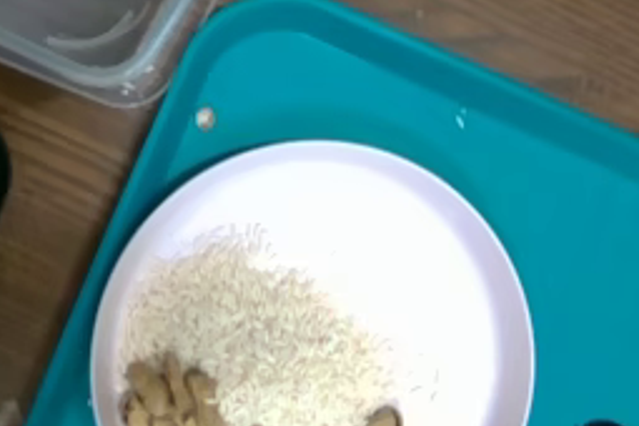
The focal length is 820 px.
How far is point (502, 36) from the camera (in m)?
0.372
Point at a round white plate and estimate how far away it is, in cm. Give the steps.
Position in the image: (362, 221)
Edges: (93, 367), (532, 367)
Size in pixels = 532 - 93 = 439 px
True size: about 18.5 cm
Distance from the camera = focal length * true size / size in pixels = 820 * 18.5 / 439 = 34.6 cm
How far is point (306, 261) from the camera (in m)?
0.351
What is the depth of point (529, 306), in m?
0.366
